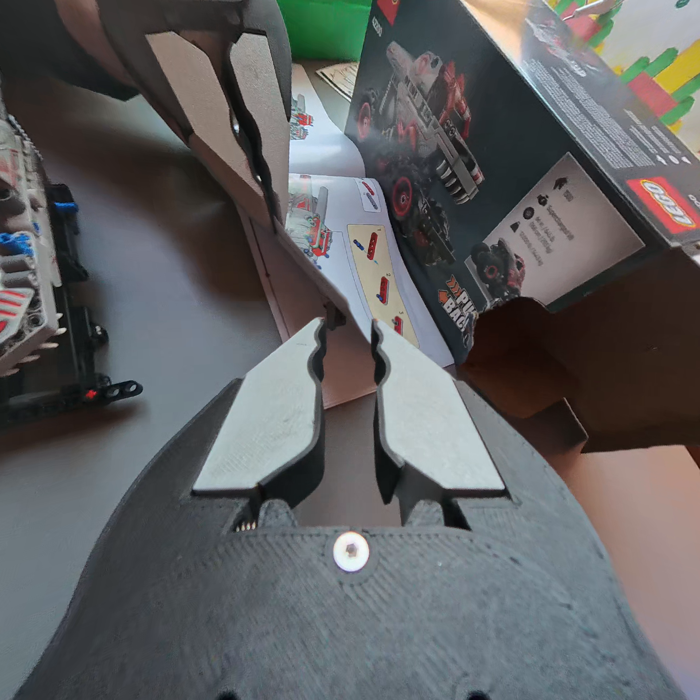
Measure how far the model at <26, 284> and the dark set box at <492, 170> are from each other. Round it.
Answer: 23 centimetres.
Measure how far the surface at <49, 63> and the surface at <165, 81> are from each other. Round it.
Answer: 14 centimetres.
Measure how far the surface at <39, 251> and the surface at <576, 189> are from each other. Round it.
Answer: 24 centimetres.
